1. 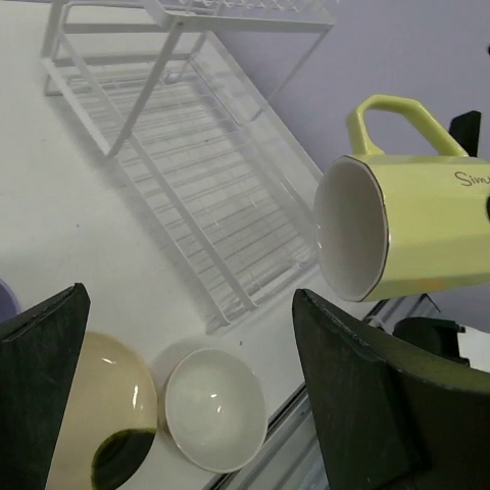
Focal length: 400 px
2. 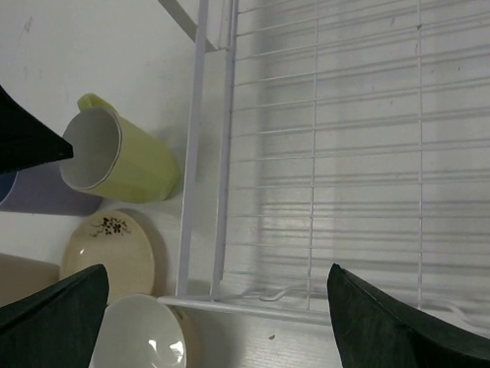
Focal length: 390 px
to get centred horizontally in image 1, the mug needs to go left.
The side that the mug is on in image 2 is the left.
